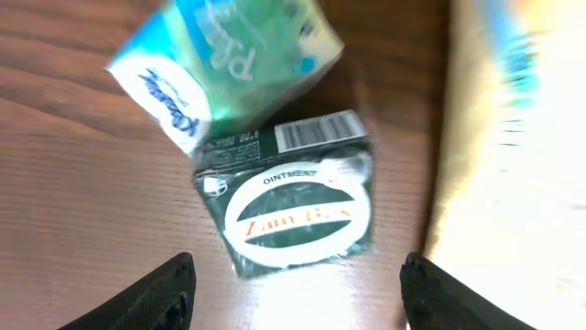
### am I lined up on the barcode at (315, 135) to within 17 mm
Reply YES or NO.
NO

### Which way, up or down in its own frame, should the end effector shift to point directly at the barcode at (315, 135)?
up

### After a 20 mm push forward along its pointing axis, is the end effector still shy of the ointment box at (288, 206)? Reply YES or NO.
YES

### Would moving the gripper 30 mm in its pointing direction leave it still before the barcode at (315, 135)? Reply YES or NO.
YES

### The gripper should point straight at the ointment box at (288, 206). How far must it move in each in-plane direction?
left 2 mm, then up 2 mm

